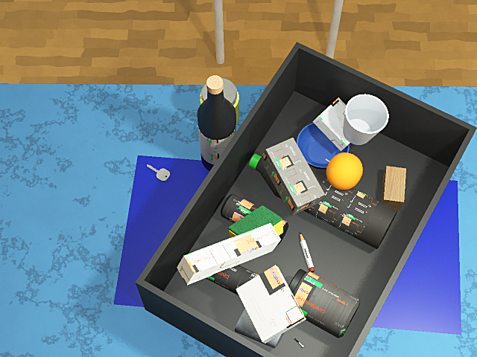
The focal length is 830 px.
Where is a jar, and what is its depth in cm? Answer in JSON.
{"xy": [323, 303], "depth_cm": 154.2}
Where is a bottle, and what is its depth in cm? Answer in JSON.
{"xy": [215, 123], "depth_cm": 157.5}
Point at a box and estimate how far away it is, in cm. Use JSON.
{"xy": [333, 123], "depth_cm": 171.0}
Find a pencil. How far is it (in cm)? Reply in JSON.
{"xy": [306, 253], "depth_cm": 166.3}
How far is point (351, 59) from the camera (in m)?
2.903
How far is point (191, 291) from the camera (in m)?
1.641
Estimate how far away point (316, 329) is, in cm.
160.6
